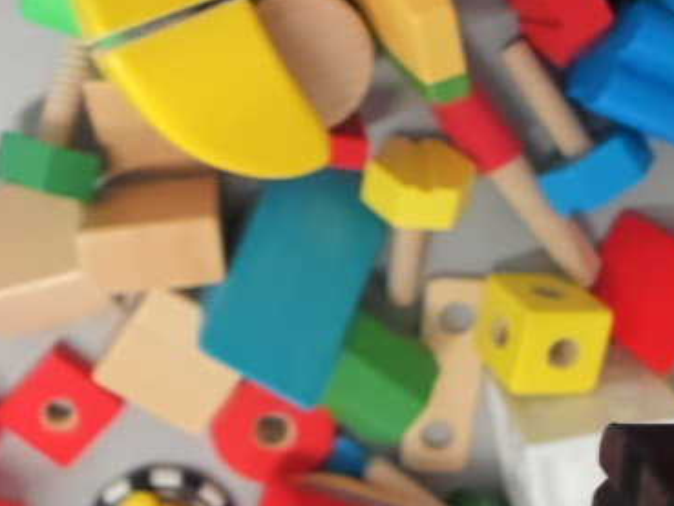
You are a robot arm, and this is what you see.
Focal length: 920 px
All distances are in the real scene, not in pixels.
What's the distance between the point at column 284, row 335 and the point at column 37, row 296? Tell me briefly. Best guess: 8.6 centimeters.
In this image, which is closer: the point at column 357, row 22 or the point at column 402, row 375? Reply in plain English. The point at column 357, row 22, by the look of it.
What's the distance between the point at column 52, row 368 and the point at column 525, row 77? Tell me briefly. Best guess: 19.4 centimeters.
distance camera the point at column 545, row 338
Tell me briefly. Roughly 31.6 centimeters from the viewpoint.
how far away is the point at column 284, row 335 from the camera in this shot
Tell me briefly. About 29.4 centimeters from the camera.
